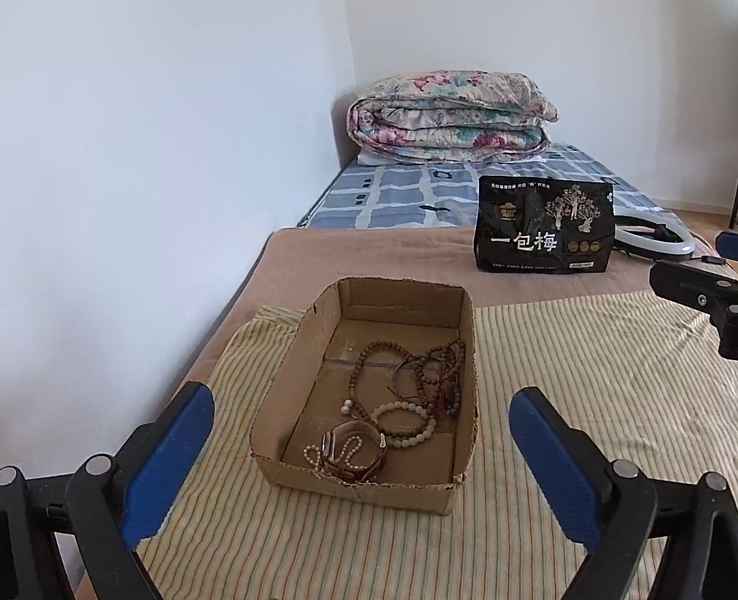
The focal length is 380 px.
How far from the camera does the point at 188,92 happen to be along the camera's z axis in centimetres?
41.5

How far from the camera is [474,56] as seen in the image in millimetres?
1372

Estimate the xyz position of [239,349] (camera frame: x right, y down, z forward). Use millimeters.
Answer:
(-166, 65, 461)

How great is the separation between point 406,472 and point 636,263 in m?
0.56

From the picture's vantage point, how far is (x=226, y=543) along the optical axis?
0.828 ft

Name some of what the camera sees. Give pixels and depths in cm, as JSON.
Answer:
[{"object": "jewelry", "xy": [399, 404], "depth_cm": 36.3}, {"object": "cardboard box", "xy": [295, 362], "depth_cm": 37.0}]

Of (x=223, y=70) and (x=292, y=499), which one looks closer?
(x=292, y=499)

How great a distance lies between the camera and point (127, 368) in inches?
13.60

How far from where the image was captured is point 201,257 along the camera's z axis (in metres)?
0.49

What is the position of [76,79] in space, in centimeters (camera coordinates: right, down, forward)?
(-28.0, -20.8, 22.8)

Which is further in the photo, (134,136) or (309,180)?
(309,180)

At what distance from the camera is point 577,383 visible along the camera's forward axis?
14.28 inches

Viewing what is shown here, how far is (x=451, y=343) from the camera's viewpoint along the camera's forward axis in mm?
408

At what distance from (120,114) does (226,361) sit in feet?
1.04

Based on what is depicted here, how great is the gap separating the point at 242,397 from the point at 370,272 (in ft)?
0.99

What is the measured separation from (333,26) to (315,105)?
1.535 ft

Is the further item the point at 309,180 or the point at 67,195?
the point at 309,180

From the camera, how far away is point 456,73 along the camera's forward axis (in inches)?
43.30
